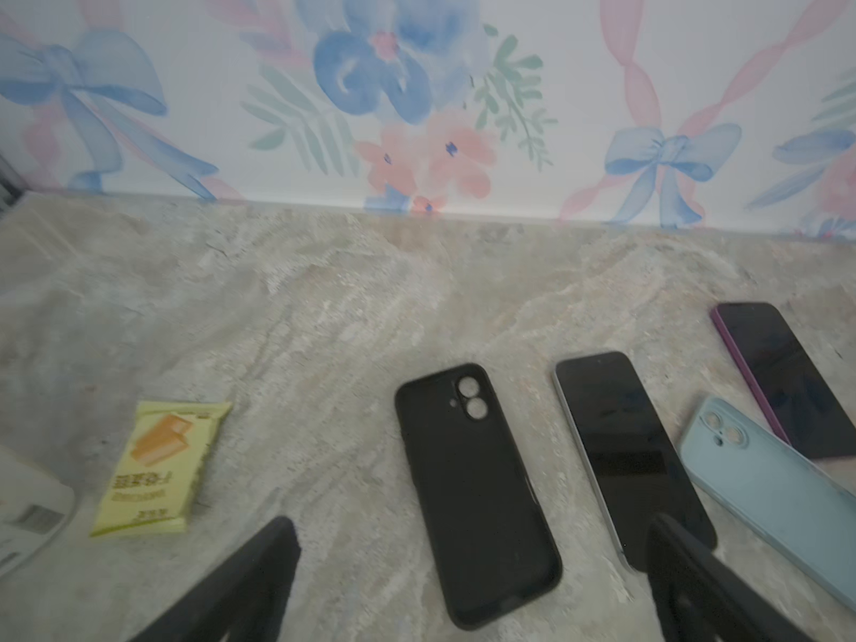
Suppose the phone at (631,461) gets flicked horizontally so it leaves the picture as soon as possible. Does it go right or left?
right
Which direction in the picture, right or left, would the phone travel if it were pushed directly away from the gripper?
right
